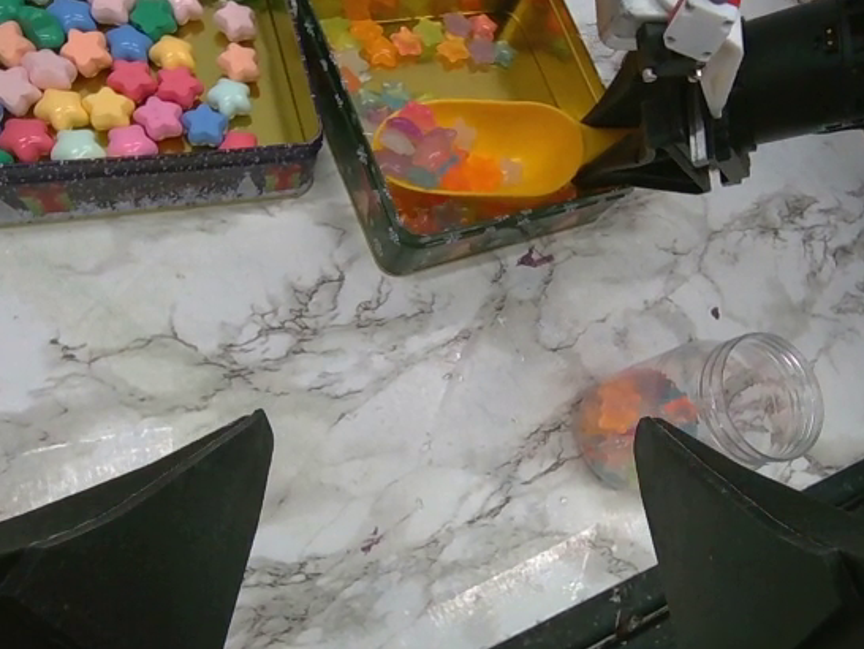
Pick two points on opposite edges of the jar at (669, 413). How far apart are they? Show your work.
Real span ~ 13.4 cm
Opposite edges: (576, 429), (820, 389)
Span in the image = sqrt((820 - 576)**2 + (429 - 389)**2) = 247 px
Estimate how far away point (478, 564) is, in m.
0.345
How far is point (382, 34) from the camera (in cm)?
39.9
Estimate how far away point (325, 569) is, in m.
0.316
